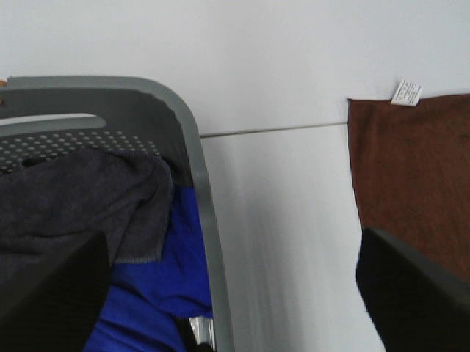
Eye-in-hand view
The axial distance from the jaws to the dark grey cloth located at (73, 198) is 19.6 centimetres.
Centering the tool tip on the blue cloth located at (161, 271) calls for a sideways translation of 6.2 centimetres to the left.
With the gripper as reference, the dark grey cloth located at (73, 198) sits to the left.
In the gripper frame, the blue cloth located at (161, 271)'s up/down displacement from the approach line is 13.7 centimetres down.
